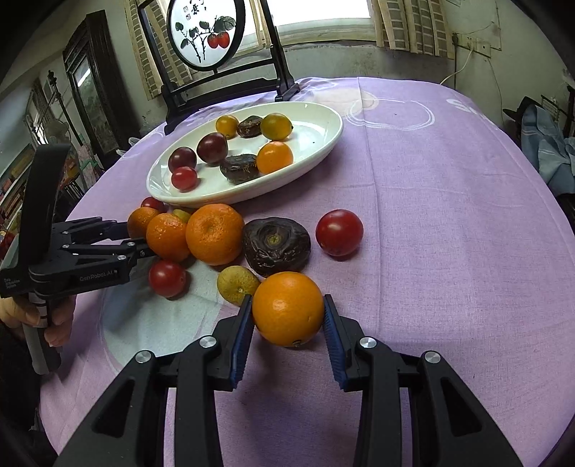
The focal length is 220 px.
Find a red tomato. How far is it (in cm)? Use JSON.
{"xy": [340, 229], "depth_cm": 13.7}
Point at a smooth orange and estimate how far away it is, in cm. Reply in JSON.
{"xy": [288, 300], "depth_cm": 9.9}
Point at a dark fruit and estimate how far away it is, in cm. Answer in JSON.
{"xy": [276, 244], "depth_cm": 14.3}
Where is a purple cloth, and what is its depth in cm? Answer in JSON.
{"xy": [462, 268], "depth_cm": 11.8}
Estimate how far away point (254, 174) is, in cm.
21.2
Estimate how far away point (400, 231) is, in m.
0.15
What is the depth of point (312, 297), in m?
0.10
